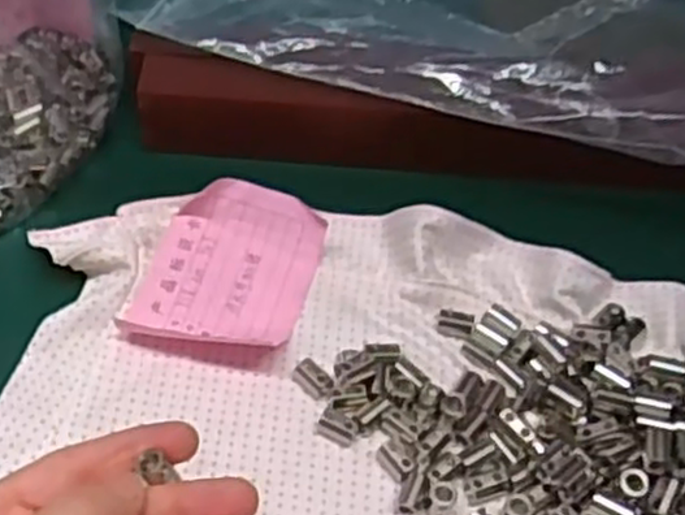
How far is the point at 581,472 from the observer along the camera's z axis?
1.088 ft

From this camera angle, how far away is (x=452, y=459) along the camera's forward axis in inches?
13.35

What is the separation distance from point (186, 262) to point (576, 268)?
160 millimetres

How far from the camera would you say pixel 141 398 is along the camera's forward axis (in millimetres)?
348

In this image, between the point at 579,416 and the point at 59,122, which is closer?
the point at 579,416

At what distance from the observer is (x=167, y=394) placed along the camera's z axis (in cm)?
35.1

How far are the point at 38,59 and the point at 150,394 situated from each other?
0.636ft

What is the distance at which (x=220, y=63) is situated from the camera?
0.409 metres

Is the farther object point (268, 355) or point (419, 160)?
point (419, 160)

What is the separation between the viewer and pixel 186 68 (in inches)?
16.15

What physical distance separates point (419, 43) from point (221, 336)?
15.6 centimetres

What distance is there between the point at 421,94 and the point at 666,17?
0.134m

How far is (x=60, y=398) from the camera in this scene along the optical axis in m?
0.343

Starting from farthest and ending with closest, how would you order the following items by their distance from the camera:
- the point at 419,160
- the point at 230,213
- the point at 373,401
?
the point at 419,160 > the point at 230,213 > the point at 373,401

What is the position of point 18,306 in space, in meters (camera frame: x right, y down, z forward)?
(-0.139, 0.021, 0.378)

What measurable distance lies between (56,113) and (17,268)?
8.0cm

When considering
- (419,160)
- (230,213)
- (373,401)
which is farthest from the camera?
(419,160)

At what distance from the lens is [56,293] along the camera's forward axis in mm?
383

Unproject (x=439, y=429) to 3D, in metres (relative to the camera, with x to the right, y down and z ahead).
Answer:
(0.036, 0.065, 0.346)

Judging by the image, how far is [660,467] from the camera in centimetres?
33.5

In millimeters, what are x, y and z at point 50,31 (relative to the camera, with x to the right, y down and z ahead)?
(-147, -113, 453)

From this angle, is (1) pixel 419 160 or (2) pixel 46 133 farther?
(1) pixel 419 160

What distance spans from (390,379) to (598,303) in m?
0.098
